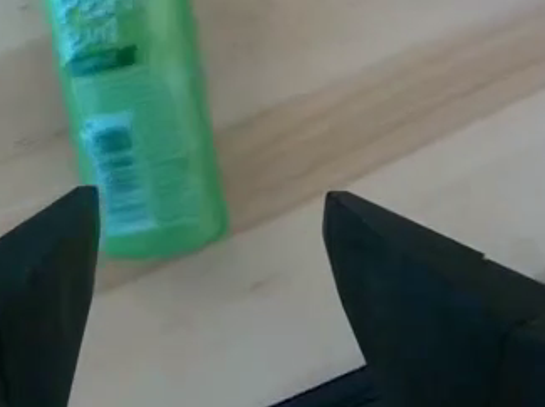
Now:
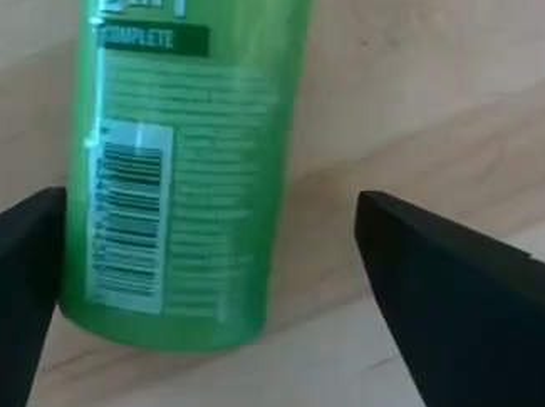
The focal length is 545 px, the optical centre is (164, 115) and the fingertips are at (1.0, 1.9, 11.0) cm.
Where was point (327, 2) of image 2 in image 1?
[205, 16]
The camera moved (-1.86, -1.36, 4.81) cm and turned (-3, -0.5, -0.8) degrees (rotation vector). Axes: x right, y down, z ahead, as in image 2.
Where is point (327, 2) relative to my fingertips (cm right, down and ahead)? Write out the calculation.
In image 1: (205, 16)
Lens distortion: small
Without the rotation = (205, 16) rotated by (3, 0.5, 0.8) degrees = (212, -13)
Parallax in x = 212 - 327 = -115 px
Pixels from centre = 212 - 164 = 48 px
Depth = (focal length · move right - pixels from centre · move ahead) / parallax = (545 · (-1.86) - 48 · 4.81) / (-115) = (-1013.7 - 230.88) / (-115) = -1244.58 / (-115) = 10.8 cm
Right of the camera = (x - centre x) · depth / focal length = (327 - 164) · 10.8 / 545 = 3.2 cm
Down from the camera = (y - centre y) · depth / focal length = (2 - 115) · 10.8 / 545 = -2.2 cm
Offset = (right, down, depth) - fingertips = (3.2, -2.2, 10.8) - (1.0, 1.9, 11.0) = (2.2, -4.1, -0.2) cm
Between the fingers? no
